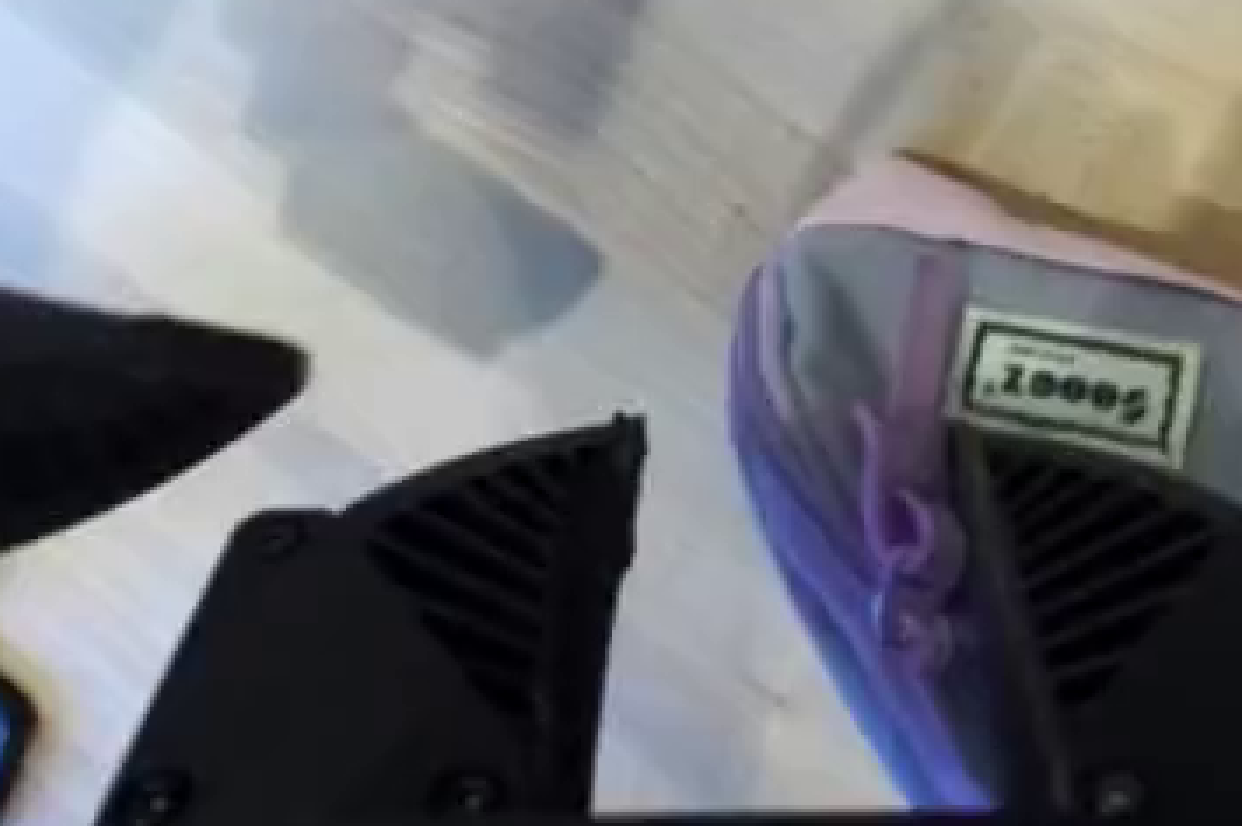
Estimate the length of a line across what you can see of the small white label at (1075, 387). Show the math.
Physical span ≈ 4.3 cm
Edge pixels: (956, 367), (1198, 409)
Span in pixels = sqrt((1198 - 956)^2 + (409 - 367)^2) = 246 px
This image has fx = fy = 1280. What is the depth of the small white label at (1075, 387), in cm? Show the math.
Depth = focal length * physical span / span in pixels = 1280 * 4.3 / 246 = 22.4 cm
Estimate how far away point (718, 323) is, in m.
0.284
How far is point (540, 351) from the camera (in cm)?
30.1
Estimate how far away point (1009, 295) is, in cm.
22.4
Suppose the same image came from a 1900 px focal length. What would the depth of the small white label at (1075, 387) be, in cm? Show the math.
Depth = focal length * physical span / span in pixels = 1900 * 4.3 / 246 = 33.2 cm
